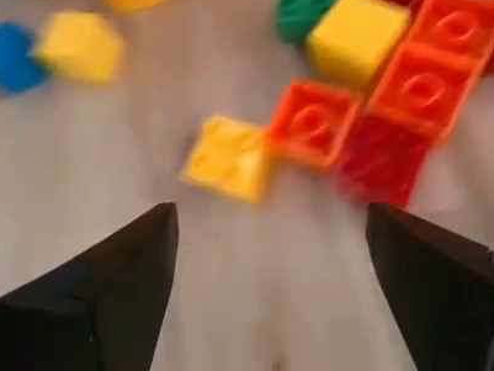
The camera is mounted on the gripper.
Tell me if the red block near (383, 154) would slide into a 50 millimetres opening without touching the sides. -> Yep.
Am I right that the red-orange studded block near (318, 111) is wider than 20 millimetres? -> Yep.
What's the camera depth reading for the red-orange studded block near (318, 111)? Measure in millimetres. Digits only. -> 172
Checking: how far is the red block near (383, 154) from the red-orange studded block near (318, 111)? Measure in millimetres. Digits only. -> 33
